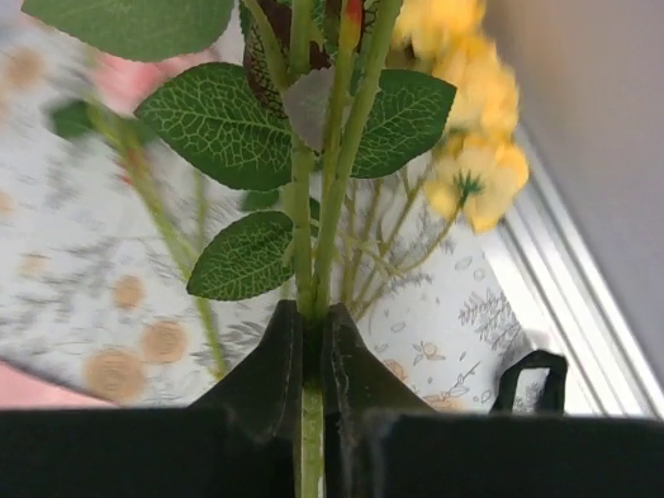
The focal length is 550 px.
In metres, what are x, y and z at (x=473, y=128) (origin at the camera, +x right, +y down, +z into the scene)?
(0.080, -0.069, 0.314)

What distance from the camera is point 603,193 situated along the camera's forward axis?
303 mm

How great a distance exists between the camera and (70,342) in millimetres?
345

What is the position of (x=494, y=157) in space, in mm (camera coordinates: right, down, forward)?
(94, -53, 319)

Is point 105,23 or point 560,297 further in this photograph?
point 560,297

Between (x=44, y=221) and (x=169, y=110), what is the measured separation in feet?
0.872

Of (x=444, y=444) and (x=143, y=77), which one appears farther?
(x=143, y=77)

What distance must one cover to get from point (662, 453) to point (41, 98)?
15.56 inches

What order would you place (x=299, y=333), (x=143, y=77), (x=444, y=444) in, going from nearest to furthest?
(x=444, y=444), (x=299, y=333), (x=143, y=77)

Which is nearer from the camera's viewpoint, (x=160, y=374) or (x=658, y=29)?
(x=658, y=29)

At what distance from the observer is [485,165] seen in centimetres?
32.2

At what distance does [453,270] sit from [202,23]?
25.7cm

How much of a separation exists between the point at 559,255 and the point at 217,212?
218 millimetres

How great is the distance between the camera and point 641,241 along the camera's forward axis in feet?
0.958

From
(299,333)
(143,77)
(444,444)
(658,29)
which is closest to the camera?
(444,444)

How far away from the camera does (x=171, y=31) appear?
0.349 ft

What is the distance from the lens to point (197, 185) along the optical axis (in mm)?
344

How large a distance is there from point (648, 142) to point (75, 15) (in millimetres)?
238

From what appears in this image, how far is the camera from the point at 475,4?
0.312 m

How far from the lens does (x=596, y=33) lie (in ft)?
0.790

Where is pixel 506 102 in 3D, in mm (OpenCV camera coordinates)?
(95, -81, 302)

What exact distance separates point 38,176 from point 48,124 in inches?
1.35

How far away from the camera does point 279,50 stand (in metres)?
0.119
